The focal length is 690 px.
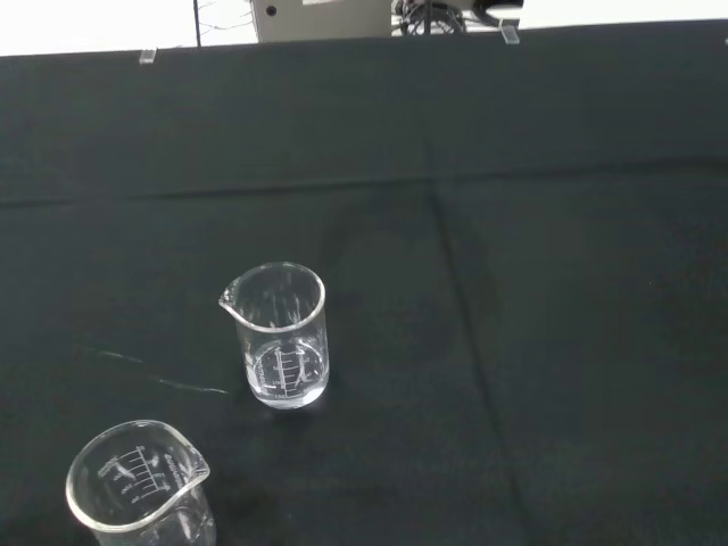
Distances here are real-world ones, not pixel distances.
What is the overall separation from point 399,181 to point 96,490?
17.69 inches

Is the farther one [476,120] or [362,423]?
[476,120]

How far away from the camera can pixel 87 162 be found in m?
0.779

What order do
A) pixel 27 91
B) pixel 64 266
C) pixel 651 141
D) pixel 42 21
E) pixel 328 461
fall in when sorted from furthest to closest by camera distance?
pixel 42 21
pixel 27 91
pixel 651 141
pixel 64 266
pixel 328 461

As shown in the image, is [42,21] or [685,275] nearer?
[685,275]

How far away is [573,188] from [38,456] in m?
0.555

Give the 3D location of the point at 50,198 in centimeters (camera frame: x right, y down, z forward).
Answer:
(-33.1, -7.9, 73.4)

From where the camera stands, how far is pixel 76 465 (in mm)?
395

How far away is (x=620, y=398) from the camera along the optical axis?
0.541m

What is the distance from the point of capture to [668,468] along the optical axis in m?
0.498

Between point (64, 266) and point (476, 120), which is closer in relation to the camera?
point (64, 266)

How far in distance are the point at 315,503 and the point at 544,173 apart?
0.442 meters

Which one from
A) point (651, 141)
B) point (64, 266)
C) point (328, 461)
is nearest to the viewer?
point (328, 461)

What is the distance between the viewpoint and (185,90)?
2.921 feet

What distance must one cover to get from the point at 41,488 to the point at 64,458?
2.5 cm

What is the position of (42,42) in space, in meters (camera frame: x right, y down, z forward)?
(-1.121, -0.803, 2.427)

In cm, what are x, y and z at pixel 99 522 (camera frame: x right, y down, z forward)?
(-14.3, 13.3, 37.5)

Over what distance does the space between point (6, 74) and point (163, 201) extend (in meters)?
0.381

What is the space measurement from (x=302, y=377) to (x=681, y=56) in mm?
722

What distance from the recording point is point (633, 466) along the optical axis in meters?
0.500

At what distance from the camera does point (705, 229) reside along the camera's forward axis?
68.2cm

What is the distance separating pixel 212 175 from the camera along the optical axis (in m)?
0.758

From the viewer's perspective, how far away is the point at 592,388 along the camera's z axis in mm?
549
